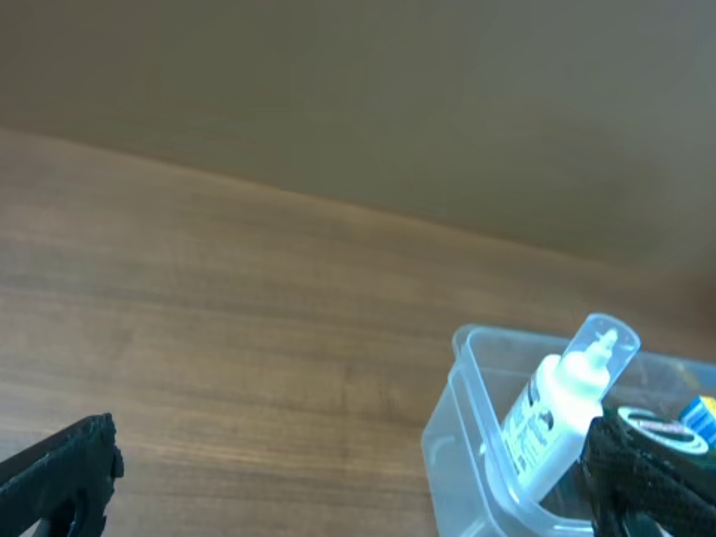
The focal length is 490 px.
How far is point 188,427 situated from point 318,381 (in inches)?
3.95

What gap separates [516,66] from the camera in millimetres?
523

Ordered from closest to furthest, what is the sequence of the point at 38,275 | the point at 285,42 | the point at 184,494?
the point at 184,494 < the point at 38,275 < the point at 285,42

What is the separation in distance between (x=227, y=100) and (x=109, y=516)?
1.376ft

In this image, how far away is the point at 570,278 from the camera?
0.631 metres

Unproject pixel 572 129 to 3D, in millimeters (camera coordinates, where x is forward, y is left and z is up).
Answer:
(570, -252, 164)

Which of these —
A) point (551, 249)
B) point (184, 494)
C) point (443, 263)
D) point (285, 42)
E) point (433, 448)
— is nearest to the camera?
point (184, 494)

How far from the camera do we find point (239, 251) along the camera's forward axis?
471 mm

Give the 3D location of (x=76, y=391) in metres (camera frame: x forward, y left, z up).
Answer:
(0.302, 0.178, -0.078)

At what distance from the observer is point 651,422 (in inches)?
13.32

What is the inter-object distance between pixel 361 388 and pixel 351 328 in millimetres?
66

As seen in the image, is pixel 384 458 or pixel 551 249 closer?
pixel 384 458

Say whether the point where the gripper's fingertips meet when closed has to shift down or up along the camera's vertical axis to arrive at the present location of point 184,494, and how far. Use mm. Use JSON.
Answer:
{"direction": "down", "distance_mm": 94}

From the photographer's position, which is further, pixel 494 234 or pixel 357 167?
pixel 494 234

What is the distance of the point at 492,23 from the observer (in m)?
0.495

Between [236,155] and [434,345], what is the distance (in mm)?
319

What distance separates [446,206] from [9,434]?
0.502 metres

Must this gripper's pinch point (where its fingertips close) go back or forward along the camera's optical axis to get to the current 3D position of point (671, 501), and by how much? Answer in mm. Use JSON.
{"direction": "back", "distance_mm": 25}

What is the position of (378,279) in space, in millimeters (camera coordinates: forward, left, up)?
(501, -20, -12)

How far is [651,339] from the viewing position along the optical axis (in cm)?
56.4

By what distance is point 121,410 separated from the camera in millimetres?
301

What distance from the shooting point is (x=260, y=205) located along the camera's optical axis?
1.815ft

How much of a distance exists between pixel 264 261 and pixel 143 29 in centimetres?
26.5

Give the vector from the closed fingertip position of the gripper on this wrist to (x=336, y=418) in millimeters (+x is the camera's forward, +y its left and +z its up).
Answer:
(249, 14, -73)

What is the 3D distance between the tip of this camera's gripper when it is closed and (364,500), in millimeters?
232

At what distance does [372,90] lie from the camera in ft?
1.742

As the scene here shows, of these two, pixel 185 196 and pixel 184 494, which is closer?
pixel 184 494
